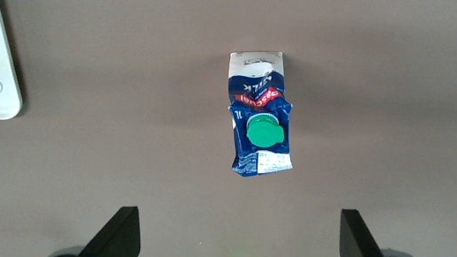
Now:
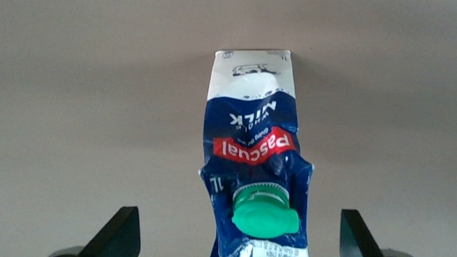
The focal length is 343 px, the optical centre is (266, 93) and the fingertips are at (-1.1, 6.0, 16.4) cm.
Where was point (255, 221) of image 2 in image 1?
[259, 135]
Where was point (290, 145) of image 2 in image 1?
[279, 95]
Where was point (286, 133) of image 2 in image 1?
[277, 90]
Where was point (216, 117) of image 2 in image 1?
[235, 86]
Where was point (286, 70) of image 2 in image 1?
[278, 61]
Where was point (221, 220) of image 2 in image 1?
[240, 136]
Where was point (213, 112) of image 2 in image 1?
[233, 83]
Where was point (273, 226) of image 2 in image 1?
[270, 138]
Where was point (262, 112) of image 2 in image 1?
[263, 82]
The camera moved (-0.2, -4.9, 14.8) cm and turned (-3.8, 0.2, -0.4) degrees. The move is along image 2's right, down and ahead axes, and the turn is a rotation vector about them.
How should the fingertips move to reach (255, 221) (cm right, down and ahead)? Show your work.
In image 1: (259, 135)
Lens distortion: small
With the camera's turn undone = (259, 135) rotated by (3.8, -0.2, 0.4) degrees = (258, 112)
Shift in y = 112 − 221 = -109 px
Pixels from centre = 112 − 93 = 19 px
Depth = (focal length × move down − pixels from centre × move ahead) ÷ shift = (343 × (-4.9) − 19 × 14.8) ÷ (-109) = (-1680.7 − 281.2) ÷ (-109) = -1961.9 ÷ (-109) = 18.0 cm
Right of the camera = (x − centre x) × depth ÷ focal length = (255 − 266) × 18.0 ÷ 343 = -0.6 cm
Down from the camera = (y − centre y) × depth ÷ focal length = (221 − 93) × 18.0 ÷ 343 = 6.7 cm
Offset = (right, down, depth) − fingertips = (-0.6, 6.7, 18.0) − (-1.1, 6.0, 16.4) = (0.5, 0.7, 1.6) cm
Between the fingers? no
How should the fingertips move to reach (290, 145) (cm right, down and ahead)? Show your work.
In image 1: (279, 95)
Lens distortion: small
With the camera's turn undone = (279, 95) rotated by (3.8, -0.2, 0.4) degrees = (278, 72)
Shift in y = 72 − 145 = -73 px
Pixels from centre = 72 − 93 = -21 px
Depth = (focal length × move down − pixels from centre × move ahead) ÷ shift = (343 × (-4.9) − (-21) × 14.8) ÷ (-73) = (-1680.7 − (-310.8)) ÷ (-73) = -1369.9 ÷ (-73) = 18.8 cm
Right of the camera = (x − centre x) × depth ÷ focal length = (290 − 266) × 18.8 ÷ 343 = 1.3 cm
Down from the camera = (y − centre y) × depth ÷ focal length = (145 − 93) × 18.8 ÷ 343 = 2.9 cm
Offset = (right, down, depth) − fingertips = (1.3, 2.9, 18.8) − (-1.1, 6.0, 16.4) = (2.4, -3.1, 2.4) cm
Between the fingers? no
